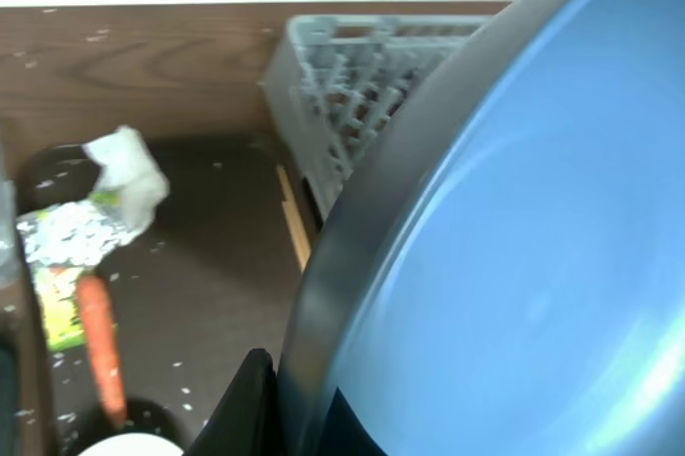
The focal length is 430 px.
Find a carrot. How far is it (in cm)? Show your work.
Position in the image: (92, 294)
Opposite edges: (89, 276), (114, 425)
Span in the image = sqrt((114 - 89)^2 + (425 - 276)^2) = 151 px
Actual span: about 13.2 cm
Distance = focal length * actual span / span in the image = 430 * 13.2 / 151 = 37.6 cm
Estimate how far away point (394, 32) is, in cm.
57.9
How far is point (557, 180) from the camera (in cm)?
12.9
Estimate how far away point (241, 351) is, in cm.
43.4
